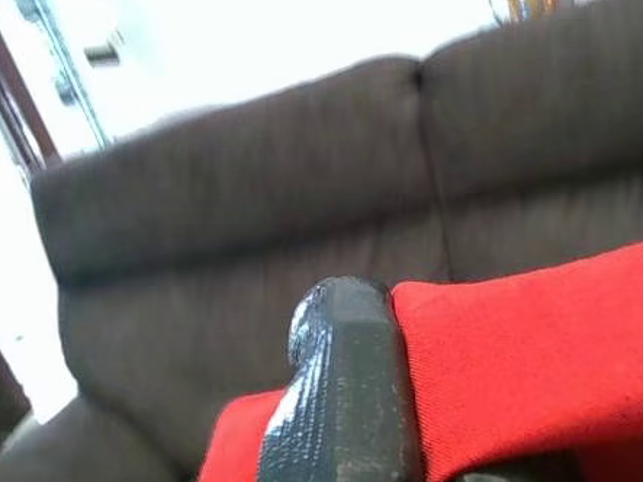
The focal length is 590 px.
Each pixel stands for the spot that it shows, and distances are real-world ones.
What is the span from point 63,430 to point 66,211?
13.07 inches

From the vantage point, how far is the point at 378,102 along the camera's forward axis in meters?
0.73

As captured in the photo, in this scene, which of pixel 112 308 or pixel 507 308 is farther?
pixel 112 308

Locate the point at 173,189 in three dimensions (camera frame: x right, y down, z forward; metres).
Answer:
(-0.206, -0.071, 0.841)

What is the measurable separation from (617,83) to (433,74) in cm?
20.7

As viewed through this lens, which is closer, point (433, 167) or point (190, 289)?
point (433, 167)

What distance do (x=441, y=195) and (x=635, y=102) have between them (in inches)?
9.31

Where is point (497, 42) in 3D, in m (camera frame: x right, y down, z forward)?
(0.198, -0.223, 0.662)

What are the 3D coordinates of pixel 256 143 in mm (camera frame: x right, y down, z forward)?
(-85, -128, 786)

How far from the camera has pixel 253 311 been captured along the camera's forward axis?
0.83 meters

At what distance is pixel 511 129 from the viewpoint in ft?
2.15

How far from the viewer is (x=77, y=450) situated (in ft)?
2.81

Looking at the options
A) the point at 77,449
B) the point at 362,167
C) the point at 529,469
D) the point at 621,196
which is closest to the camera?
the point at 529,469

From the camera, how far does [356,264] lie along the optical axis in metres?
0.78

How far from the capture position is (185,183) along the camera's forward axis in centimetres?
83.2

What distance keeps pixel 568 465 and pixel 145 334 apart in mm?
891

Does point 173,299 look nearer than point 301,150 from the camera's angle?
No

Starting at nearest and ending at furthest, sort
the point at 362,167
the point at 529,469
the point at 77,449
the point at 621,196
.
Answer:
the point at 529,469 < the point at 621,196 < the point at 362,167 < the point at 77,449

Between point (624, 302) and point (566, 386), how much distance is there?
0.041 ft

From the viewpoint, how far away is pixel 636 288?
62 millimetres

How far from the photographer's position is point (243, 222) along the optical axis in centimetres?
82.1

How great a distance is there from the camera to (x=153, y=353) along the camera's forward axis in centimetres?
88.2

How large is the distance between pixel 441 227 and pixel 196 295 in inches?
14.49
